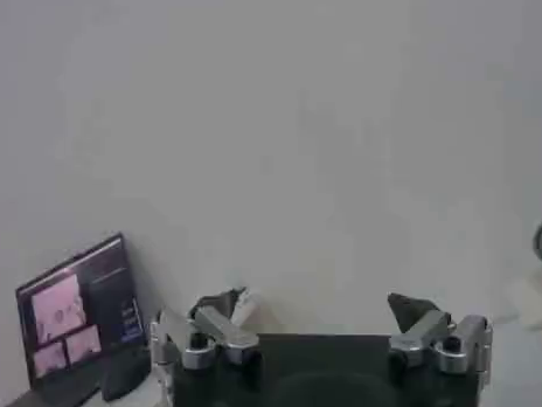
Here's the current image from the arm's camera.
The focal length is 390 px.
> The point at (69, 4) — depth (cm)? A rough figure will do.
89 centimeters
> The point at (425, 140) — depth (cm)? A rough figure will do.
65 centimeters
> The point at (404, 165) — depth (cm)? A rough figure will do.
67 centimeters
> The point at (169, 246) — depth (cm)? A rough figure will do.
86 centimeters
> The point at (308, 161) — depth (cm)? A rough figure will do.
73 centimeters
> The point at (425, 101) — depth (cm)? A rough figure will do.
65 centimeters
